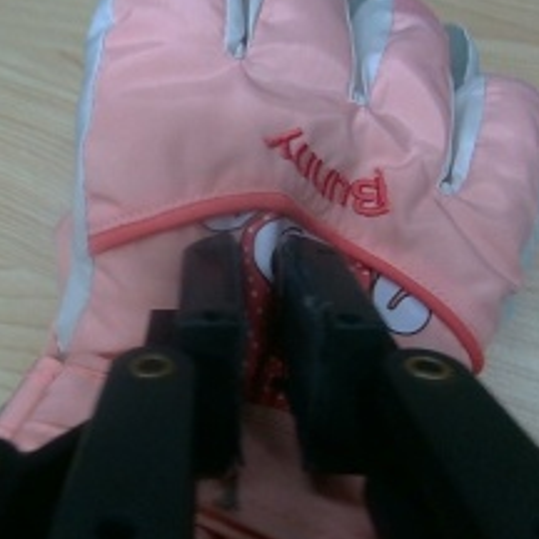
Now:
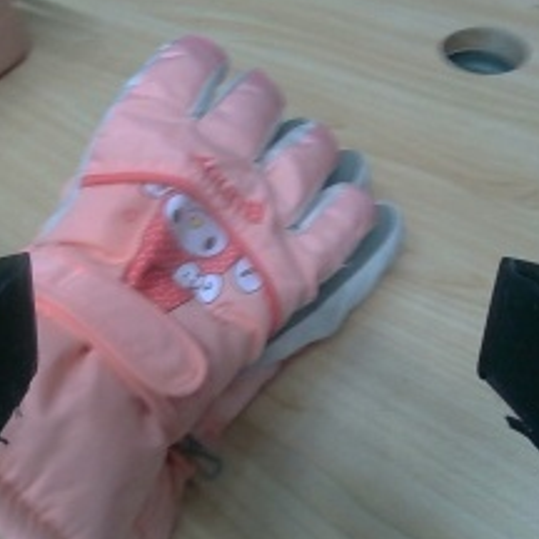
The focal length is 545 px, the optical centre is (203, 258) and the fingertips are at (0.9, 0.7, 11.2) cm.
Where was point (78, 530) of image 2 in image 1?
out of view
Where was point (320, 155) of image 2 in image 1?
[435, 41]
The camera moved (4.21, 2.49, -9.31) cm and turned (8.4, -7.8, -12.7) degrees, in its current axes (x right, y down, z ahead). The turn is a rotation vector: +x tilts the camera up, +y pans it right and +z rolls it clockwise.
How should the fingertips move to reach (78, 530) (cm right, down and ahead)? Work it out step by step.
In image 1: out of view, so can't triangulate
Depth ≈ 14.5 cm
Right of the camera = (x − centre x) × depth / focal length = (78 − 203) × 14.5 / 545 = -3.3 cm
Down from the camera = (y − centre y) × depth / focal length = (530 − 258) × 14.5 / 545 = 7.2 cm
Offset = (right, down, depth) − fingertips = (-3.3, 7.2, 14.5) − (0.9, 0.7, 11.2) = (-4.2, 6.5, 3.3) cm
If I closed now, would that point be between the fingertips? no
